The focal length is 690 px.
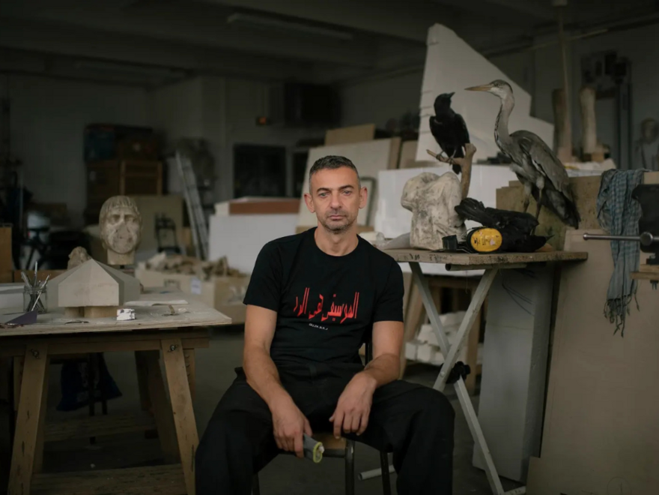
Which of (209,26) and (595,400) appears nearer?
(595,400)

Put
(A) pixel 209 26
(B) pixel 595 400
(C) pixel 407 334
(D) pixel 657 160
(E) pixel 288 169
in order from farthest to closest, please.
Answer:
(E) pixel 288 169 > (A) pixel 209 26 > (D) pixel 657 160 > (C) pixel 407 334 > (B) pixel 595 400

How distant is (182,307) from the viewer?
261 centimetres

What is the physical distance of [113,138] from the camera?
1063 centimetres

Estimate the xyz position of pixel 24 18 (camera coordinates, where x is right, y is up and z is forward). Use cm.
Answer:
(-332, 249, 755)

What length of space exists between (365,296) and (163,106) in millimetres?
9870

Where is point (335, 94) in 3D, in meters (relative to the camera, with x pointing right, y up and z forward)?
(0.09, 2.39, 10.89)

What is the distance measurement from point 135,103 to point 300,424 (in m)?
10.6

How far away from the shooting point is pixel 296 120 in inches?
413

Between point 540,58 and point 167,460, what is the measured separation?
21.3 feet

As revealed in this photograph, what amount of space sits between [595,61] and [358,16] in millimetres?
2599

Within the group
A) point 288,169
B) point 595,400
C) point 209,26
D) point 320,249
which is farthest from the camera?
point 288,169

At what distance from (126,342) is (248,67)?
845 cm

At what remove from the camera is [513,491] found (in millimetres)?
2691

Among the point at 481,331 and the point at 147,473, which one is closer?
the point at 147,473

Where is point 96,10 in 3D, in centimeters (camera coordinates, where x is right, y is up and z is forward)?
(-259, 264, 775)

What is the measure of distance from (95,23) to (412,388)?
7.10 metres

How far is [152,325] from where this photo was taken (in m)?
2.25

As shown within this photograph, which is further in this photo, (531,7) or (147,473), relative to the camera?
(531,7)

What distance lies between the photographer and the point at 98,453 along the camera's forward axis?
3.28 metres

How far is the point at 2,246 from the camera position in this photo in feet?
10.1

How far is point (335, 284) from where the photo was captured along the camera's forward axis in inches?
84.0

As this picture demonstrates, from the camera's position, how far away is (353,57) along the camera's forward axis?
31.6 feet
